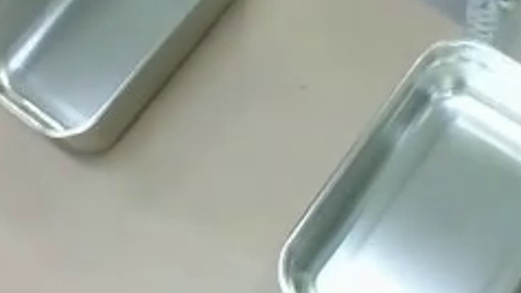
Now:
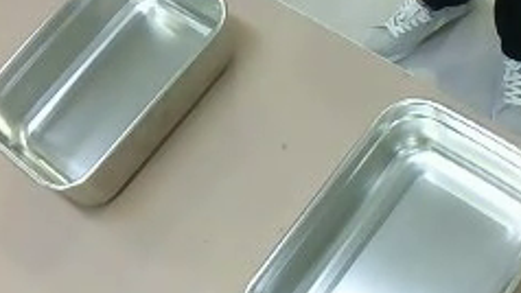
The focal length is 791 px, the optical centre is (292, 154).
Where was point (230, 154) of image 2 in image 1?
[244, 96]
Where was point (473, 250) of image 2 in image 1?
[512, 202]
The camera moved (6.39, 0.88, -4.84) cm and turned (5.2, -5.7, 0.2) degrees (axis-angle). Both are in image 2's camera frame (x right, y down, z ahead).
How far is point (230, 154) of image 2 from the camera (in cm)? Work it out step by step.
Match in image 1: (244, 96)
Lens distortion: small
Without the rotation = (244, 96) rotated by (-5.2, 5.7, -0.2) degrees = (323, 168)
Shift in x = 323 − 230 = 93 px
Pixels from centre = 323 − 292 = 31 px
Depth = (focal length × move right − pixels from centre × move ahead) / shift = (791 × 6.39 − 31 × (-4.84)) / 93 = (5054.49 − (-150.04)) / 93 = 5204.53 / 93 = 56.0 cm
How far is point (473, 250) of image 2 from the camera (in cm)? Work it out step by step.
Match in image 1: (512, 202)
Lens distortion: too large to triangulate
Depth ≈ 49.9 cm
